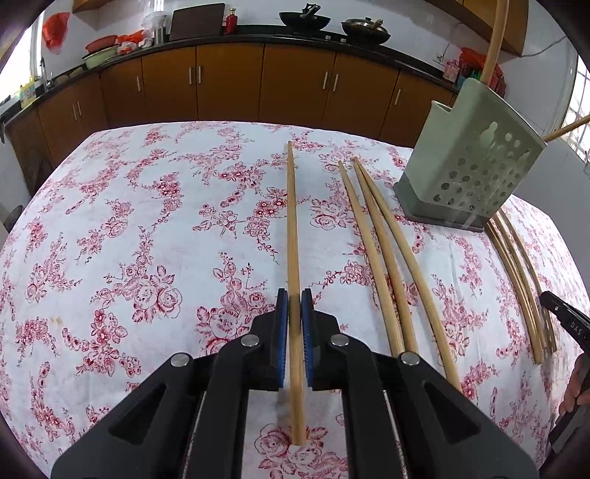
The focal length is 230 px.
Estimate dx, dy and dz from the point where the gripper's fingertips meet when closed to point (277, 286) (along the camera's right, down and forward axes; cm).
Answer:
(-1.0, -0.6, 0.6)

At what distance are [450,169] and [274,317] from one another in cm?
17.6

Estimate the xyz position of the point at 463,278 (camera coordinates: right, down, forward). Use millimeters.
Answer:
(151, 35, 159)

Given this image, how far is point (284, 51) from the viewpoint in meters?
0.886

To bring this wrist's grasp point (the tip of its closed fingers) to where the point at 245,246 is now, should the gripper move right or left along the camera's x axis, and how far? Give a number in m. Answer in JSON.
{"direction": "left", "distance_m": 0.033}

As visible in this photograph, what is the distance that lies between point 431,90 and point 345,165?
1.364 metres

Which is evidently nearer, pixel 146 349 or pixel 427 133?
pixel 146 349

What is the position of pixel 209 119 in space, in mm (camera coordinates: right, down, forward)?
(-517, -736, 1183)

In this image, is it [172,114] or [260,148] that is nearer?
[260,148]

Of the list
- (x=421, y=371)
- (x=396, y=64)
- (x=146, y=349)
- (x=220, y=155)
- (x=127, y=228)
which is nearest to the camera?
(x=421, y=371)

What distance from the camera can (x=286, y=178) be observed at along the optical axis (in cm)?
20.5

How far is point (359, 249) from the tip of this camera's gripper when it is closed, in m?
0.066

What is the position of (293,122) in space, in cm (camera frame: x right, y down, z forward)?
(-0.3, -70.1, 123.3)

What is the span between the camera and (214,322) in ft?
0.380

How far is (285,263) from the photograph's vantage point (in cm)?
14.8

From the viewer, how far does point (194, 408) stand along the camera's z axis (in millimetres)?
52

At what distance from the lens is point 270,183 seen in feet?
0.646

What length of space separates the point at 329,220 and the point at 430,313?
10.5 centimetres

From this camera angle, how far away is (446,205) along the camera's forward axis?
0.182 meters

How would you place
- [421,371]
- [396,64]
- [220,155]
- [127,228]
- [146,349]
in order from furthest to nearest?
[396,64]
[220,155]
[127,228]
[146,349]
[421,371]

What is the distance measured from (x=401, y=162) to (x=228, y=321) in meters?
0.280

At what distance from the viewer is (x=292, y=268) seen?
143 millimetres

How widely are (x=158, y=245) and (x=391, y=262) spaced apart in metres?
0.170

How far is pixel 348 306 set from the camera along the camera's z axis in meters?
0.134

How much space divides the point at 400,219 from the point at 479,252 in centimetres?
10.6

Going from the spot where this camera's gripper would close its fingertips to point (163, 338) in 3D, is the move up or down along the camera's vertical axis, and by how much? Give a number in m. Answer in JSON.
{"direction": "down", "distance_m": 0.021}
